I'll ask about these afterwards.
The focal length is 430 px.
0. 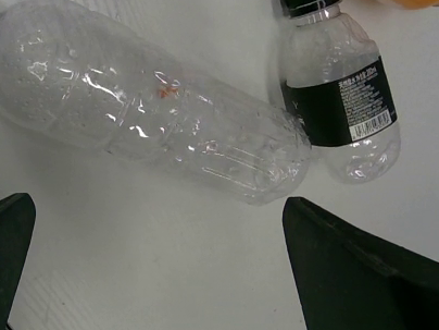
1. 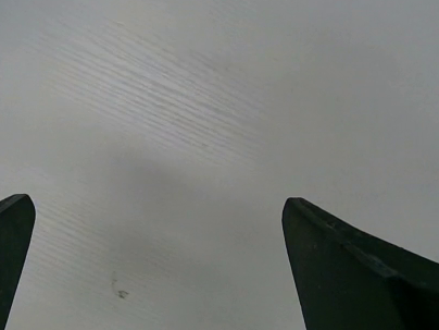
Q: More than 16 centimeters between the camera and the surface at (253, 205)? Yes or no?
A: yes
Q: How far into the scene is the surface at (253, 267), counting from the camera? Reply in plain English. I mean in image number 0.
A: That's 34.5 centimeters.
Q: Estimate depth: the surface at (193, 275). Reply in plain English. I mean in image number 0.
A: 31.6 centimeters or so.
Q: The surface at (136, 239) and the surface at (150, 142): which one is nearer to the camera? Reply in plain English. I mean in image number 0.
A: It's the surface at (150, 142).
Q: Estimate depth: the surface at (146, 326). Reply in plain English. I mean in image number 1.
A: It's 32.6 centimeters away.
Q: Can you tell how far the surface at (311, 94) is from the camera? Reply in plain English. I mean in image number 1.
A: Estimated at 33.7 centimeters.
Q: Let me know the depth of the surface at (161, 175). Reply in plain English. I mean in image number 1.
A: The depth is 32.0 centimeters.
